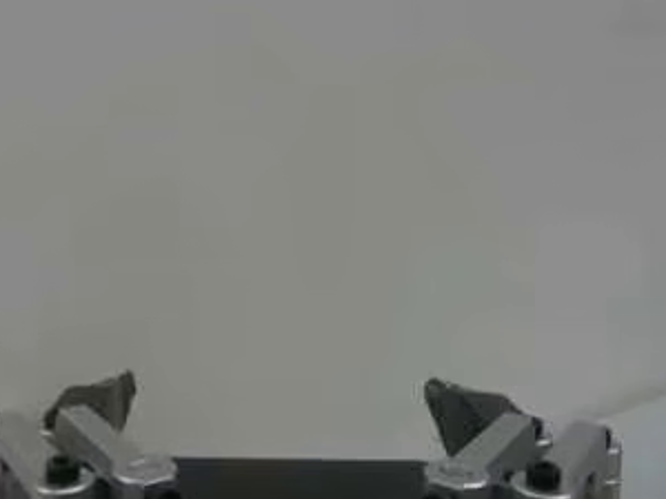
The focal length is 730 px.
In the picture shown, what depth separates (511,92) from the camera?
2.152 feet

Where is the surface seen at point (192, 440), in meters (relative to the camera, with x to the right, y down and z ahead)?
(-0.142, 0.190, 0.728)

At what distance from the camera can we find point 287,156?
67.5 cm

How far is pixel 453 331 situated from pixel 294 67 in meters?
0.284

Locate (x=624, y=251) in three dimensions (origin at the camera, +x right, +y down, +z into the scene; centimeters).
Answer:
(25.6, 0.1, 67.7)

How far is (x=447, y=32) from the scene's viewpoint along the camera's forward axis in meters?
0.649

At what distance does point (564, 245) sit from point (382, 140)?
7.36 inches

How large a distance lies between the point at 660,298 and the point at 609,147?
5.61 inches

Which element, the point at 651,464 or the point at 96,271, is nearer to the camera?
the point at 651,464

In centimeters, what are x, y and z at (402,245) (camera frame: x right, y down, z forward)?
(6.2, -0.5, 68.4)

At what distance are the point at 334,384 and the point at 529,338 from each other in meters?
0.185

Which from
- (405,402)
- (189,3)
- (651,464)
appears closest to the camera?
(651,464)

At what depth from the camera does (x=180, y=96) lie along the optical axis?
0.669 meters

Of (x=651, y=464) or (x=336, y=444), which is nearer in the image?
(x=651, y=464)

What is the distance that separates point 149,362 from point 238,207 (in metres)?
0.181

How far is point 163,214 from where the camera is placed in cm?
69.0

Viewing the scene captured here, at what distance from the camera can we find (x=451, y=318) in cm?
69.5

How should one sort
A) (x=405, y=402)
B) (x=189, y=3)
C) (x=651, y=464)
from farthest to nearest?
1. (x=405, y=402)
2. (x=189, y=3)
3. (x=651, y=464)

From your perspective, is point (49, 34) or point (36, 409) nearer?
point (49, 34)

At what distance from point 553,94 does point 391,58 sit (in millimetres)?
144

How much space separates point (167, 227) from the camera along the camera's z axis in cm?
69.2

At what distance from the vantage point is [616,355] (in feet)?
2.276

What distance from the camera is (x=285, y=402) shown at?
71.7 centimetres
